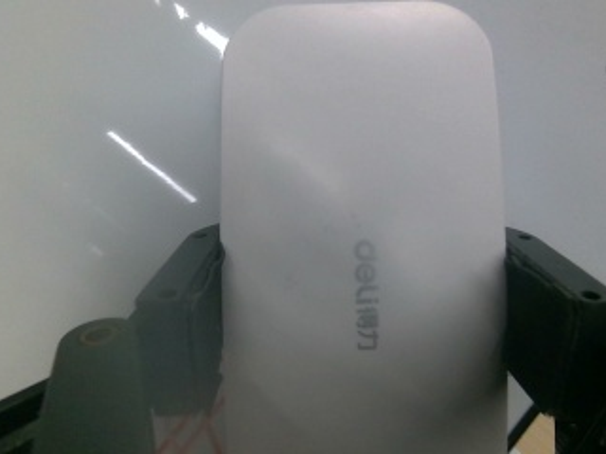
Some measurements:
Pixel (595, 112) farther than pixel (459, 360) by? Use cm. A rough figure will do.
3 centimetres more distance.

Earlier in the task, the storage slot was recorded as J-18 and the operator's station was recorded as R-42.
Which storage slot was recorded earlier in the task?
The storage slot recorded earlier was J-18.

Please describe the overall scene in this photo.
A pale, rounded rectangular object is positioned between two dark gripper jaws. Behind it is a smooth, glossy, light-coloured surface that shows bright streaks of reflected light. Some red lines are visible near the bottom of the view.

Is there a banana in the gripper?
No, there is no banana in the gripper.

Tell me how far into the scene the eraser near (358, 235) sits, measured from the camera. Use cm. A rough figure will do.
Depth: 8 centimetres.

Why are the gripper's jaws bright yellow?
The gripper's jaws are not bright yellow; they are dark grey to black.

